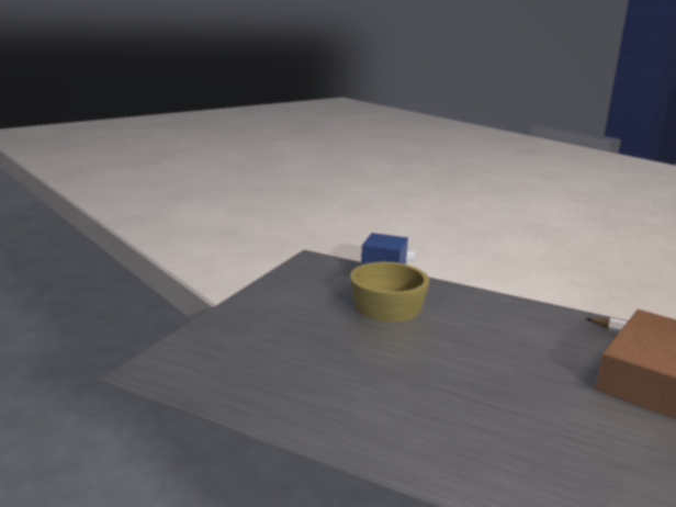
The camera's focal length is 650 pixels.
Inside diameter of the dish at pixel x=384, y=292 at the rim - 49mm
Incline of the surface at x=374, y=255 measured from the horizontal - 90 deg
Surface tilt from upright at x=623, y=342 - 90 deg
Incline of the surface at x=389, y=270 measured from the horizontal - 81 deg
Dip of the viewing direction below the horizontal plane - 22 deg
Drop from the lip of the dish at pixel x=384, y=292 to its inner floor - 21mm
